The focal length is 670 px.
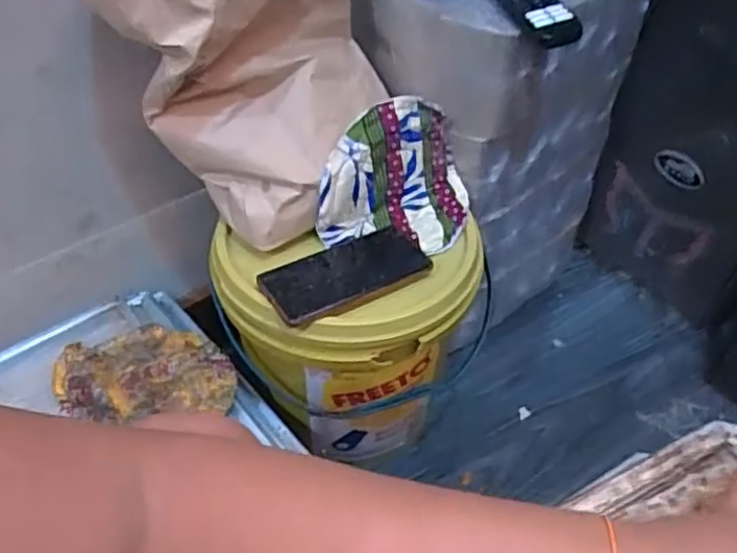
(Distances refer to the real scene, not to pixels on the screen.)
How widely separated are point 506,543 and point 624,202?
78.8 cm

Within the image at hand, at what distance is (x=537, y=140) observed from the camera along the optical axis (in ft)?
2.553

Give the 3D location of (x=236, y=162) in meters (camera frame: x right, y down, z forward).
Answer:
(-0.131, -0.112, 0.654)

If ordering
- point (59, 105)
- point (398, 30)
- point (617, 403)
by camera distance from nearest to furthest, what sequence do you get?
point (59, 105)
point (398, 30)
point (617, 403)

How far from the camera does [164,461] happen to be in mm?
276

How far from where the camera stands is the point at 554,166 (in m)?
0.852

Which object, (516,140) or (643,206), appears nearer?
(516,140)

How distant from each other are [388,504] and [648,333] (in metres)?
0.794

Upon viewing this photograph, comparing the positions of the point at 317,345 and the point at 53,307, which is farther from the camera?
the point at 53,307

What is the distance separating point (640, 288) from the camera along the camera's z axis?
104.1 cm

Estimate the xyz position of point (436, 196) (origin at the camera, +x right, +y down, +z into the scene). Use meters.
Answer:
(0.074, -0.088, 0.739)

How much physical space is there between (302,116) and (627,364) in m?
0.601

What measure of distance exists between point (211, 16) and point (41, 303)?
1.315 feet

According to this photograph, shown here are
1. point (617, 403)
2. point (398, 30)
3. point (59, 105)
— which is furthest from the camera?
point (617, 403)

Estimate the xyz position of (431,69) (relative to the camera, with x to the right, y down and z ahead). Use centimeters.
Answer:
(6.4, -21.3, 69.1)

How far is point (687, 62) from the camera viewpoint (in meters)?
0.878

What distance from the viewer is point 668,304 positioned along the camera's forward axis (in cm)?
100.6

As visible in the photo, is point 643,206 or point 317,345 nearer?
point 317,345

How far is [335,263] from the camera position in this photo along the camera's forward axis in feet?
2.235

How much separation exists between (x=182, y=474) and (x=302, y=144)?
42.2 cm

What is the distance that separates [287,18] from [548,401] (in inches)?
24.02

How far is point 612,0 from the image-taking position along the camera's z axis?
0.708 meters

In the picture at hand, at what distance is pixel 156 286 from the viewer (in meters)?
0.857
